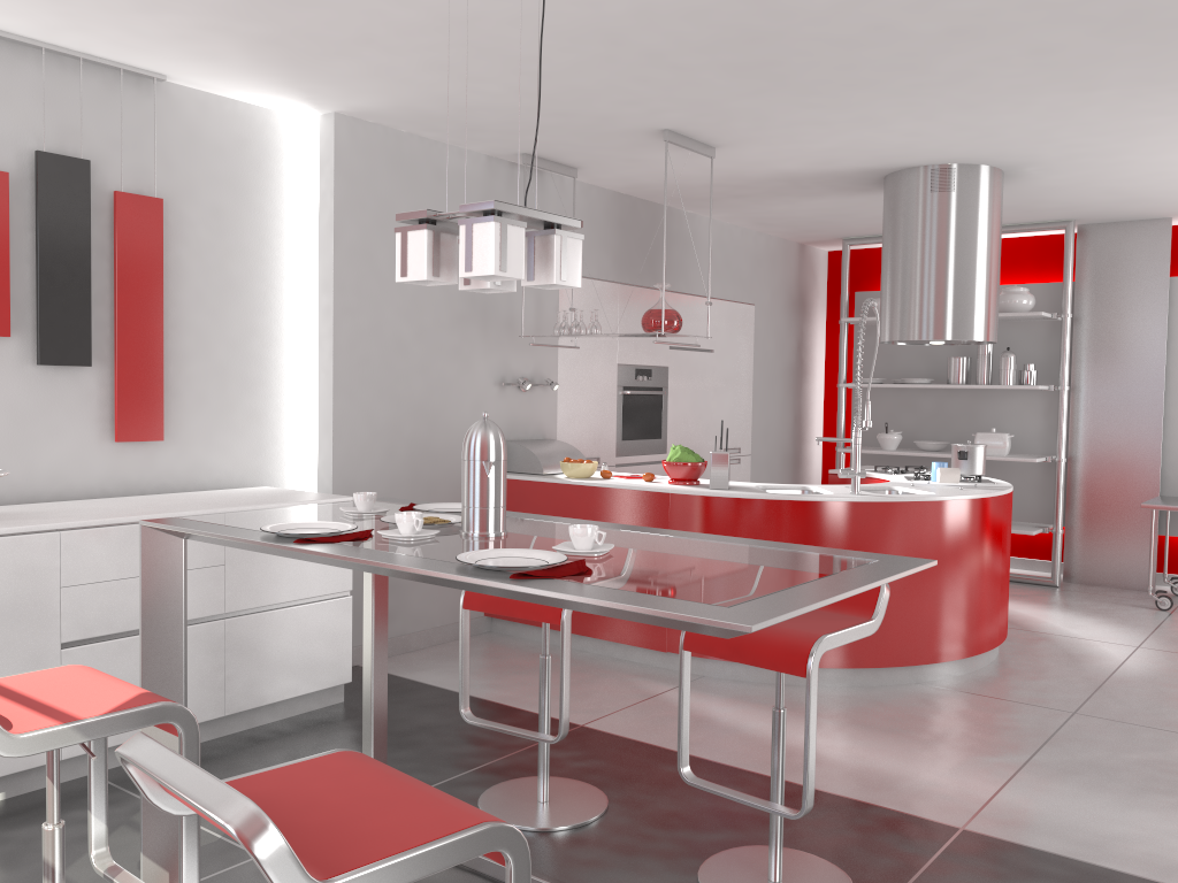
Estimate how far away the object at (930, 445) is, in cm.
788.7
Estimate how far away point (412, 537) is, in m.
2.302
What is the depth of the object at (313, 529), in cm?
234.1
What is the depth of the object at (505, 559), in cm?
197.2
